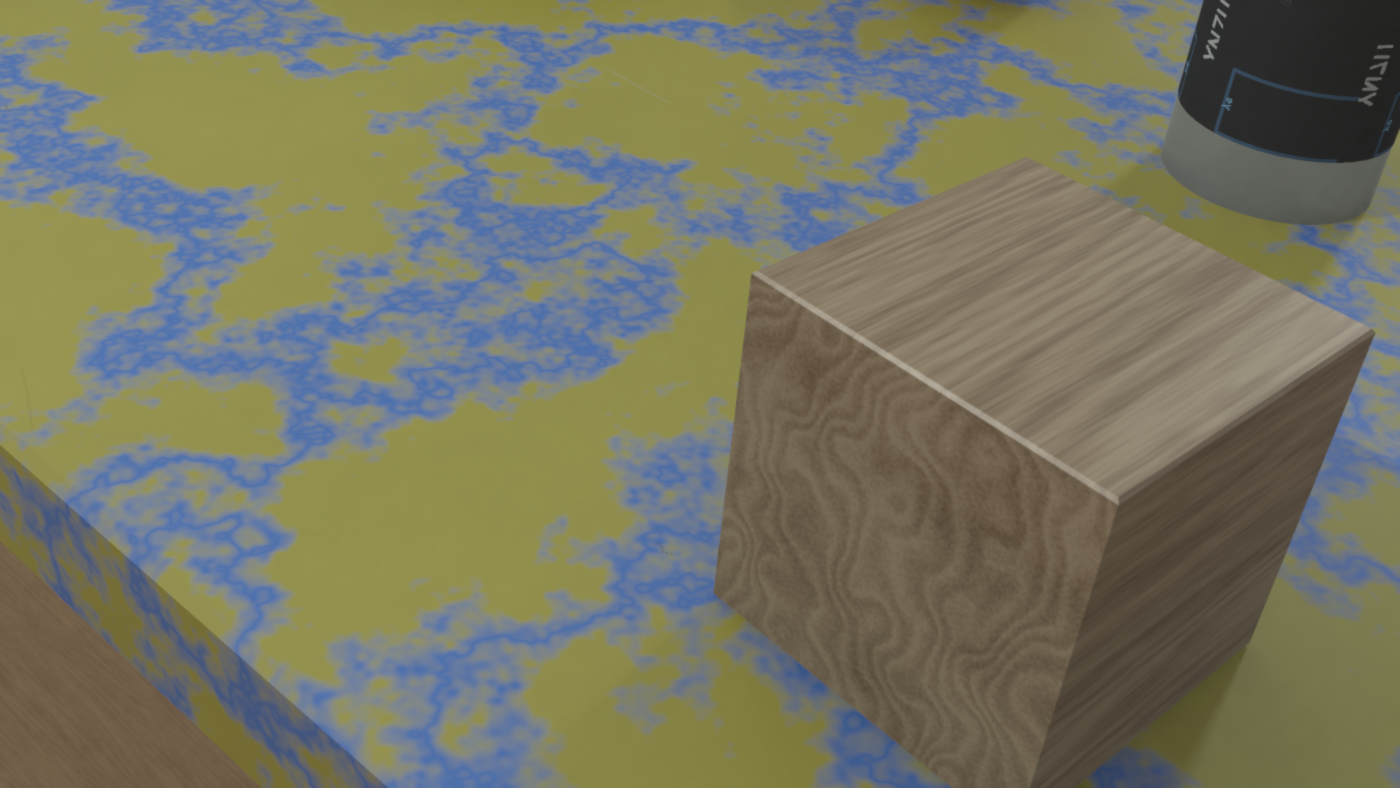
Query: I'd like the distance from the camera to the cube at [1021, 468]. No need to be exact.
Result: 0.17 metres.
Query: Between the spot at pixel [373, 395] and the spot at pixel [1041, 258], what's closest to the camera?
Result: The spot at pixel [1041, 258].
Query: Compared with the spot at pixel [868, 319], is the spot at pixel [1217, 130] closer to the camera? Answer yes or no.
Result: No.
